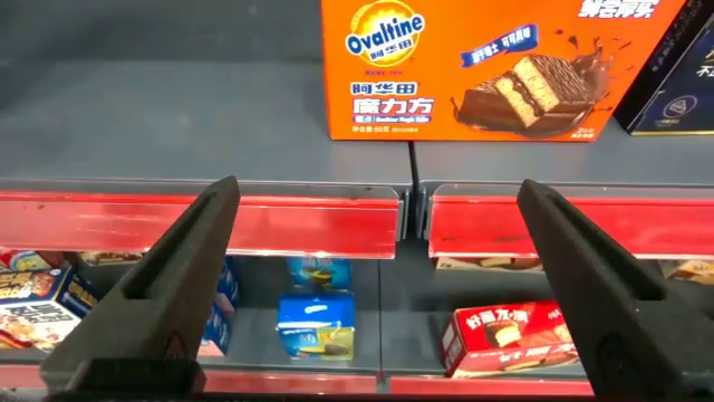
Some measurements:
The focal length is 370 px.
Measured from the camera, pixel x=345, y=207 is 0.210 meters away.
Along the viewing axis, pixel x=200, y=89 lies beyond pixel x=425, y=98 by 0.069 meters.
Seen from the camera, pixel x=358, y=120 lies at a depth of 0.224 meters.
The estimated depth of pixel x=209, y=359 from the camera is 0.549 meters.
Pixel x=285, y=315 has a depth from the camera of 0.457 meters.
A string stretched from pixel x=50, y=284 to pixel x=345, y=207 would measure 0.459 meters.
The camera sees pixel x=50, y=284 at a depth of 0.454 meters.
